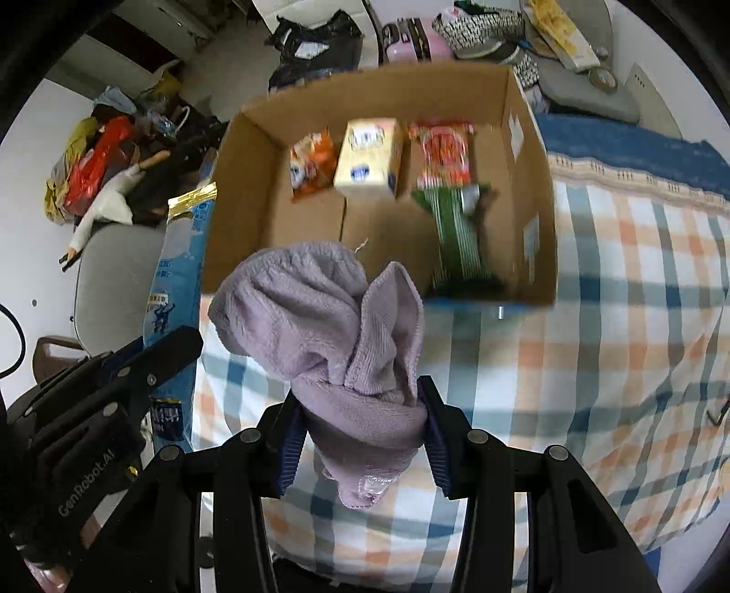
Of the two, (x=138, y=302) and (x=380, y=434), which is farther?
(x=138, y=302)

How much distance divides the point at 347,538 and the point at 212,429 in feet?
0.839

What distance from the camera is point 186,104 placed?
134.6cm

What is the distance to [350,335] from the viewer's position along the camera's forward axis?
9.2 centimetres

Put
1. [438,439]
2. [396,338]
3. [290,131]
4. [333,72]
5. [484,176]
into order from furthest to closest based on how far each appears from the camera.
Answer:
[333,72] → [290,131] → [484,176] → [396,338] → [438,439]

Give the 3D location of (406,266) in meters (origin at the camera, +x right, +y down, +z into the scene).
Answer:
(0.047, -0.046, 0.300)

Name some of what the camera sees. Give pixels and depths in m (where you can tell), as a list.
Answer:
- bunched lilac towel (329, 319): 0.094 m
- plaid cloth (639, 319)
- box (534, 192): 0.197 m
- yellow carton (370, 160): 0.278 m
- red pack (445, 155): 0.265 m
- orange pack (310, 164): 0.299 m

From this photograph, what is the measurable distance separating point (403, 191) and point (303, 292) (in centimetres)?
25.9

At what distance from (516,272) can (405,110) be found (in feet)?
0.763

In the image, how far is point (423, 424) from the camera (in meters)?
0.094

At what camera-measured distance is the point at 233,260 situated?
0.320 meters

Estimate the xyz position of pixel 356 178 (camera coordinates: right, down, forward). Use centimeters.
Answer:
(-0.7, -14.1, 28.3)

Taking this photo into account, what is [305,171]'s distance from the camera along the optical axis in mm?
301

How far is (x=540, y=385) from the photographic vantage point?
0.242 meters

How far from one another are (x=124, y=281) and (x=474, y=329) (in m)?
0.820

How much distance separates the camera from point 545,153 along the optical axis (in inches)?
6.40

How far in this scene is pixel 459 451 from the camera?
0.070 metres

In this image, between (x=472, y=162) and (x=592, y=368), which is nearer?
(x=592, y=368)
